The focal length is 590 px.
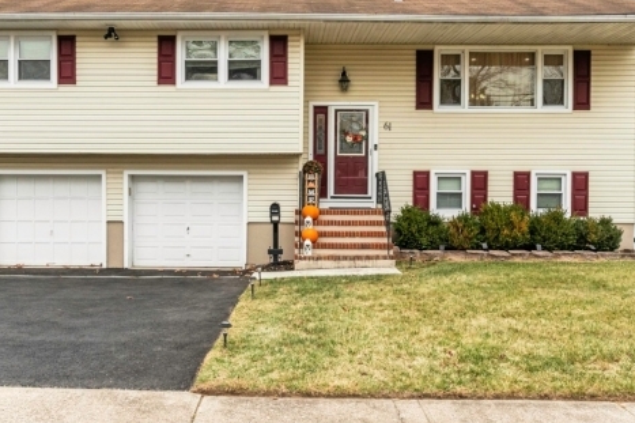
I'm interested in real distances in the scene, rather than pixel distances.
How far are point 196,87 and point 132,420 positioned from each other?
324 inches

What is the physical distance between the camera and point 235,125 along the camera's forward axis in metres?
11.1

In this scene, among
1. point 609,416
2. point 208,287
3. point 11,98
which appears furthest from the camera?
point 11,98

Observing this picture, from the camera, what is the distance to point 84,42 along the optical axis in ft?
36.4

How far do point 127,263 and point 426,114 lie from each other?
678 centimetres

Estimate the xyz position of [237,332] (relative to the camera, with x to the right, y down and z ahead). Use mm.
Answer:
(-838, 1253, 6133)

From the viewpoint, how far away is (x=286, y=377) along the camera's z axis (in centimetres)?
471

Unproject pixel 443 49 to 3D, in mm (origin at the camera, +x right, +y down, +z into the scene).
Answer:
(2574, -3314, 12181)

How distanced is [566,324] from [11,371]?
5.39m

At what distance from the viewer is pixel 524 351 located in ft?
17.8

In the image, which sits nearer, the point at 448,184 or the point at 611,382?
the point at 611,382

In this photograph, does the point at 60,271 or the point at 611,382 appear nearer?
the point at 611,382

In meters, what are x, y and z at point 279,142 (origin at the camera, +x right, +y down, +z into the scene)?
(-0.73, -1.31, 11.17)

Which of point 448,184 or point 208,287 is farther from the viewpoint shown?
point 448,184

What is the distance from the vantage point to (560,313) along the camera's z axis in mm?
6846

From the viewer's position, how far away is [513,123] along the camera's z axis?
12.2 m

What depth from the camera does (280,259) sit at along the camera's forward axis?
1166 centimetres

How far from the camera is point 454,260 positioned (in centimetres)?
1101

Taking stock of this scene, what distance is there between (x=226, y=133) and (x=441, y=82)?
457cm

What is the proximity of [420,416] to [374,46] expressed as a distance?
946cm

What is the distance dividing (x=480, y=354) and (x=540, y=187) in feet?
25.9

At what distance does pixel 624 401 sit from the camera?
4.42 m

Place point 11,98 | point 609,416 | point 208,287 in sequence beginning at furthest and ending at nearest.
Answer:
point 11,98 → point 208,287 → point 609,416
